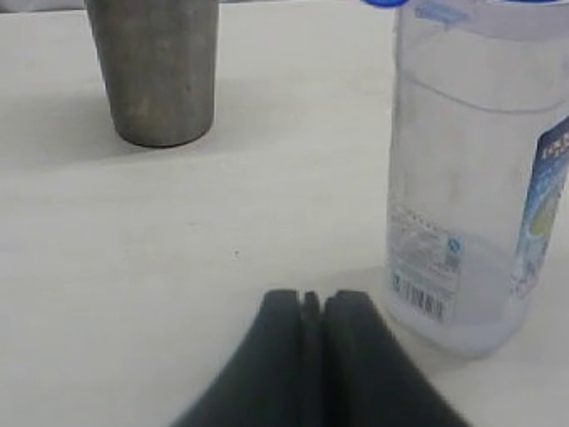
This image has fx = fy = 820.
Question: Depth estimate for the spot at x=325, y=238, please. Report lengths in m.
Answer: 0.438

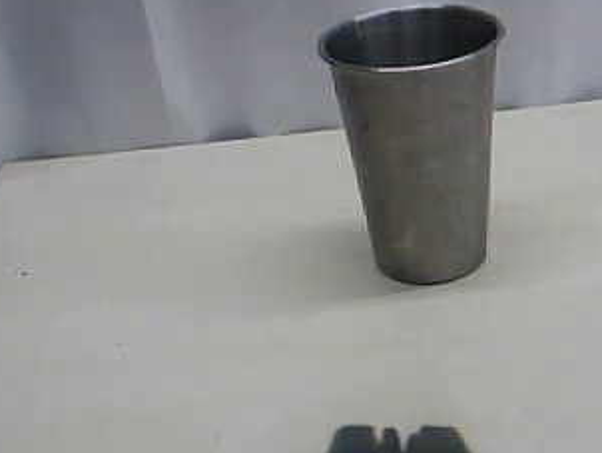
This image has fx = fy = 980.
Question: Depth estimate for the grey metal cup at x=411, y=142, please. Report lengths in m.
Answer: 0.450

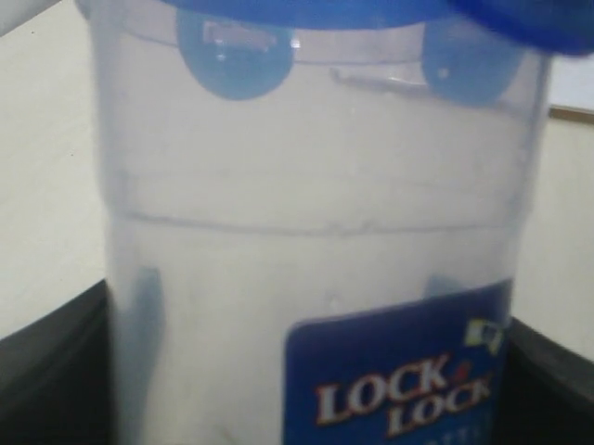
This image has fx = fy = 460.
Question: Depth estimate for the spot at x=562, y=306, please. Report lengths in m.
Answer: 0.201

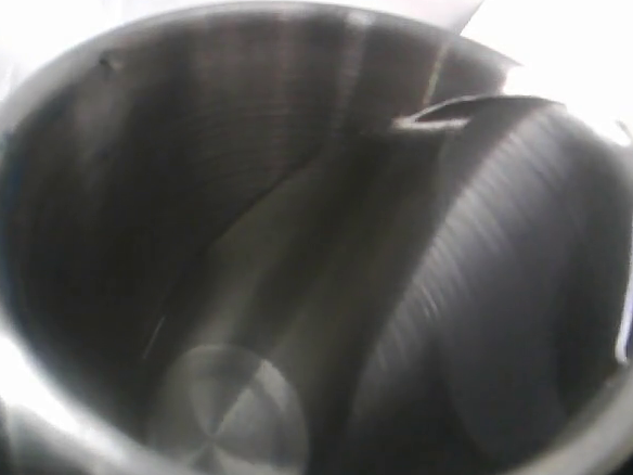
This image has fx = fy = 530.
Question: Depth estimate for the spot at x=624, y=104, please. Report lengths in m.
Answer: 0.351

